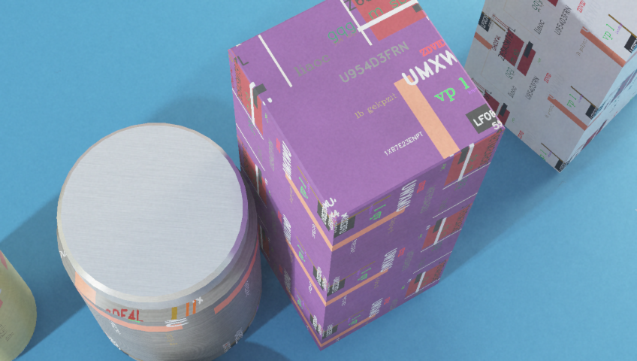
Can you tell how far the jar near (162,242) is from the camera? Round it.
47 cm

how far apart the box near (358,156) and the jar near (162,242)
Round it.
11 cm

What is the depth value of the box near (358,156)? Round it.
40 cm

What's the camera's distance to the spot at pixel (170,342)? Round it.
52 cm

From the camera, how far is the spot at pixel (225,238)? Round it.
47 cm

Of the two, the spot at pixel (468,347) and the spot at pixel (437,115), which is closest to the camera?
the spot at pixel (437,115)

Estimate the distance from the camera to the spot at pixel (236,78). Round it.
43 cm

